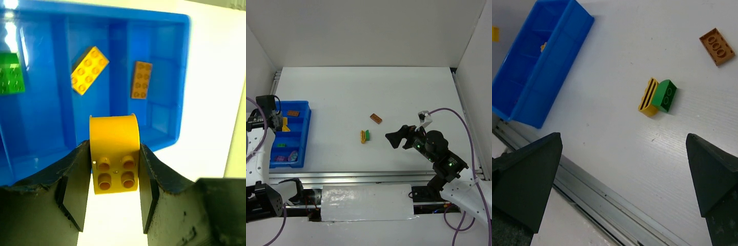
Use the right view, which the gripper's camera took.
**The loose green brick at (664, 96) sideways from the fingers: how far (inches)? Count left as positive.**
-2.3

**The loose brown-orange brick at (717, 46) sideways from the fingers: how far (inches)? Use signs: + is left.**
-5.7

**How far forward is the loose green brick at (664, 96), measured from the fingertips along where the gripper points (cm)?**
16.5

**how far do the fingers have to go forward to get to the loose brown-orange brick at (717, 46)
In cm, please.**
23.0

